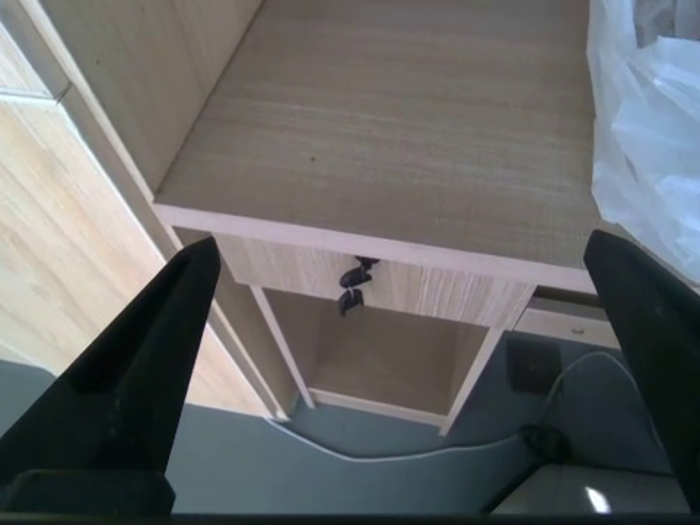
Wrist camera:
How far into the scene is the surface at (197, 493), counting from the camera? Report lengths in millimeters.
The camera's distance to the surface at (197, 493) comes out to 910 millimeters.
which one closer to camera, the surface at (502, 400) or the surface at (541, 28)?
Depth-wise, of the surface at (502, 400) and the surface at (541, 28), the nearer is the surface at (541, 28).
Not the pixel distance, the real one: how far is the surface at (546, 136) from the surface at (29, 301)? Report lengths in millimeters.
The surface at (546, 136) and the surface at (29, 301) sit about 612 millimeters from each other.
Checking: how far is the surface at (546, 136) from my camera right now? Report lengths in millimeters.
The distance between the lens and the surface at (546, 136) is 408 millimeters.
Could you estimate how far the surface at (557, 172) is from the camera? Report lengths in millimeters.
Looking through the camera, the surface at (557, 172) is about 385 millimeters away.
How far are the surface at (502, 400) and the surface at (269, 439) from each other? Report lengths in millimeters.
A string stretched from the surface at (502, 400) to the surface at (269, 439) would measure 477 millimeters.
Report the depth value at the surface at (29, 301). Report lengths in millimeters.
Looking through the camera, the surface at (29, 301) is about 590 millimeters away.
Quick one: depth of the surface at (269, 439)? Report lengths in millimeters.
Seen from the camera, the surface at (269, 439) lies at a depth of 952 millimeters.
